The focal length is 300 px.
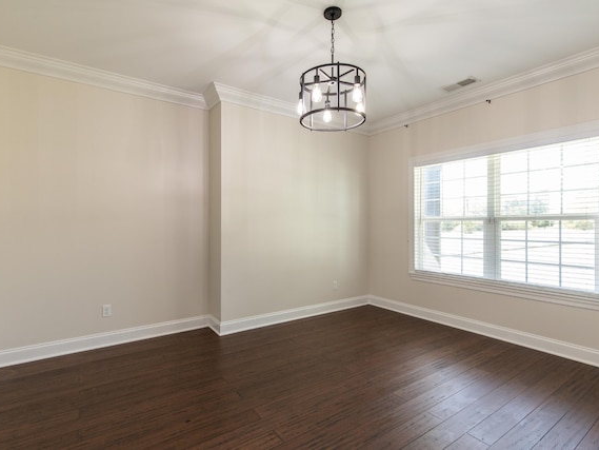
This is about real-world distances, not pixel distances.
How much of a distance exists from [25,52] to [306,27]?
2.57 meters

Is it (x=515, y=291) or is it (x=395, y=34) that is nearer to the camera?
(x=395, y=34)

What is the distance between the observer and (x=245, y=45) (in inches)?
107

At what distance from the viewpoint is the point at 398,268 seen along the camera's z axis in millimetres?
4651

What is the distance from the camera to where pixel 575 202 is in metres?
3.03

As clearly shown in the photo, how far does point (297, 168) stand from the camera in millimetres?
4243

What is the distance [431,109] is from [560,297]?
8.65ft

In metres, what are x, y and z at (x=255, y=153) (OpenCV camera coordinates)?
(-0.57, -0.91, 3.84)

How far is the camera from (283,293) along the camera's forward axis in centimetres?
409

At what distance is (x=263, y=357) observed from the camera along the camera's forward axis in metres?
2.98

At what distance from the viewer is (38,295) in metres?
2.84

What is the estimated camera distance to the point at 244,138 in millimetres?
3746

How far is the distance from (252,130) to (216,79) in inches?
27.9

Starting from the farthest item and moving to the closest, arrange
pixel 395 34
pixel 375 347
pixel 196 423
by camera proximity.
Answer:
pixel 375 347 > pixel 395 34 > pixel 196 423

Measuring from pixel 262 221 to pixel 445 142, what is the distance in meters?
2.62

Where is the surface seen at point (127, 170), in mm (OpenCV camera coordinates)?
(-1901, -607, 3293)

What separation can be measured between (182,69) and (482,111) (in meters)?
3.45

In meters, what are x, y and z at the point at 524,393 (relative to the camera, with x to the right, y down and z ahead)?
(1.75, 1.31, 2.42)

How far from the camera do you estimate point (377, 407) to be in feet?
7.23

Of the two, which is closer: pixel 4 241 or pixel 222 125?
pixel 4 241

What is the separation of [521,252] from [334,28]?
3.02m

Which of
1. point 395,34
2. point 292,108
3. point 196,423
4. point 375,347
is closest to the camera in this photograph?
point 196,423

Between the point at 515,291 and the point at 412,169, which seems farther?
the point at 412,169
